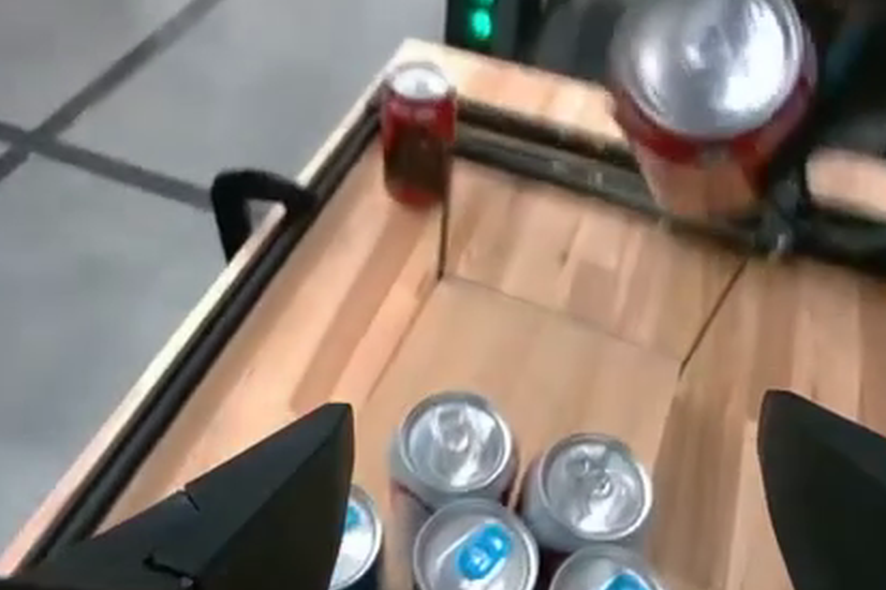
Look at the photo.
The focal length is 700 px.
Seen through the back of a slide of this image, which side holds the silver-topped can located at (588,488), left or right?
left
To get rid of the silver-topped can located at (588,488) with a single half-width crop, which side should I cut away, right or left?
right
